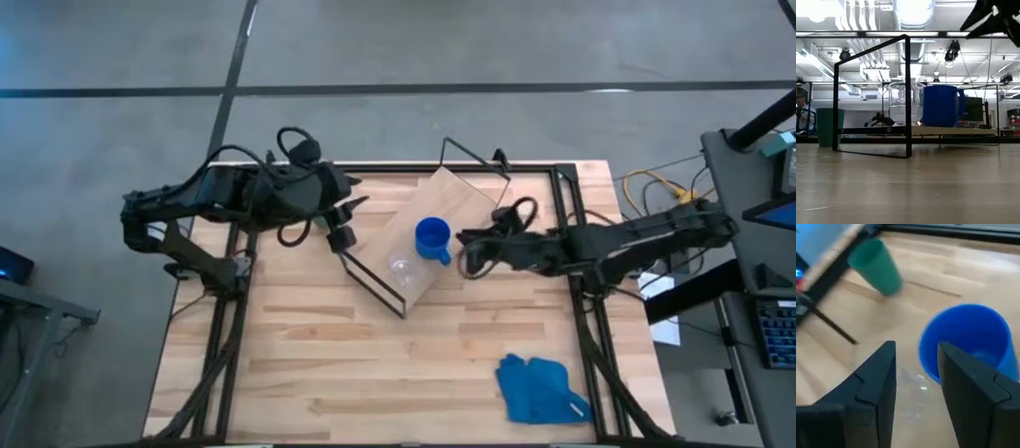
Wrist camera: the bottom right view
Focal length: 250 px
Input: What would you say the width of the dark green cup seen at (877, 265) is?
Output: About 2.6 inches, judging by the image.
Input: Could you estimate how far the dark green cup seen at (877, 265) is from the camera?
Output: That's 18.3 inches.
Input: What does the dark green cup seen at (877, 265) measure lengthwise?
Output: Roughly 4.9 inches at its longest.
